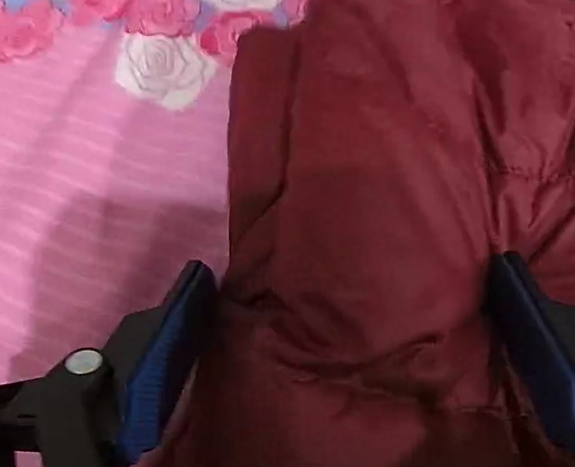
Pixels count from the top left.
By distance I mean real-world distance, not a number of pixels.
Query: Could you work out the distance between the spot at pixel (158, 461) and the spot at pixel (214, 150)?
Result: 0.093 m
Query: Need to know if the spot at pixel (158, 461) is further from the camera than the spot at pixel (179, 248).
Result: no
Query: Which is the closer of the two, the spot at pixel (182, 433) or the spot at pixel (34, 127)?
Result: the spot at pixel (182, 433)
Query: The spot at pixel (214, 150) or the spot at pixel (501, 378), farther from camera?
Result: the spot at pixel (214, 150)
